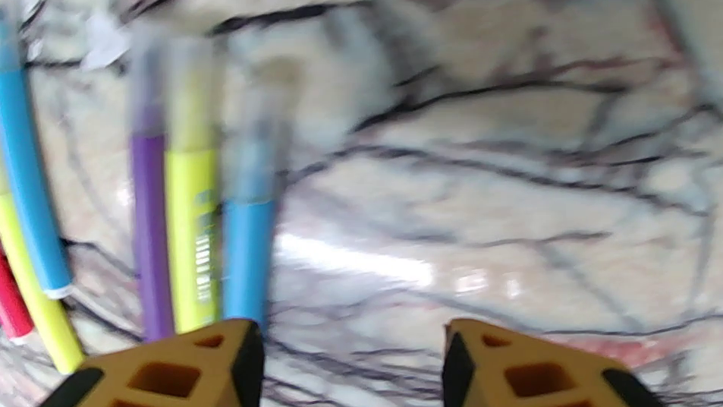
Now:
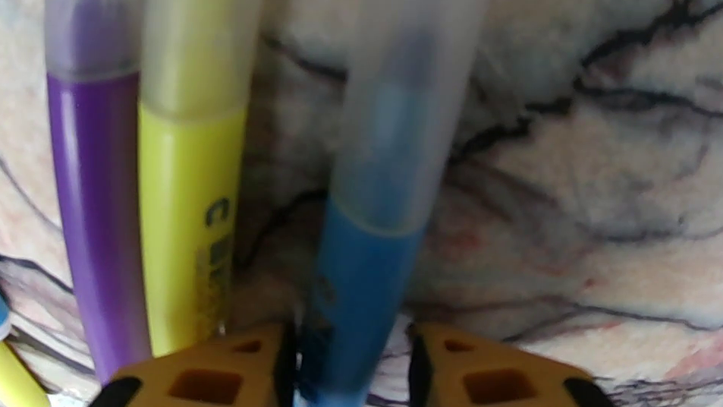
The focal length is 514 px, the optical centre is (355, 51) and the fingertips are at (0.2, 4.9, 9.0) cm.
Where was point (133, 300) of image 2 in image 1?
[163, 257]
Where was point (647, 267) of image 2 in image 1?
[440, 263]
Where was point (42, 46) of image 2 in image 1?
[121, 122]
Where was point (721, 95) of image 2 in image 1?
[452, 150]
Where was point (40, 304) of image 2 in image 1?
[92, 275]
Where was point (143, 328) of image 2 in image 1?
[167, 279]
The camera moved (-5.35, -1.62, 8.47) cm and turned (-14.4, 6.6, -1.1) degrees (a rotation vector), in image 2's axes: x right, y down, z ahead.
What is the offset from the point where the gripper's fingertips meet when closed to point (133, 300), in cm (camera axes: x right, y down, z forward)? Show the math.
In image 1: (163, 257)
Lens distortion: small
Without the rotation = (163, 257) rotated by (14.4, -6.6, 1.1) degrees = (105, 120)
Parallax in y = 120 - 300 = -180 px
Pixels from centre = 120 - 51 = 69 px
Depth = (focal length * move down - pixels from centre * move ahead) / parallax = (514 * (-1.62) - 69 * 8.47) / (-180) = (-832.68 - 584.43) / (-180) = -1417.11 / (-180) = 7.9 cm
Right of the camera ~ -4.1 cm
Down from the camera ~ 4.6 cm
From the fingertips = (right, down, depth) - fingertips = (-4.1, 4.6, 7.9) - (0.2, 4.9, 9.0) = (-4.3, -0.3, -1.1) cm
Between the fingers? maybe
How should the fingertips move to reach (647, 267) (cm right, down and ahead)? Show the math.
In image 1: (440, 263)
Lens distortion: too large to triangulate
Estimated depth ~ 8.5 cm
Right of the camera ~ 6.1 cm
Down from the camera ~ 4.5 cm
From the fingertips = (right, down, depth) - fingertips = (6.1, 4.5, 8.5) - (0.2, 4.9, 9.0) = (5.9, -0.4, -0.5) cm
Between the fingers? no
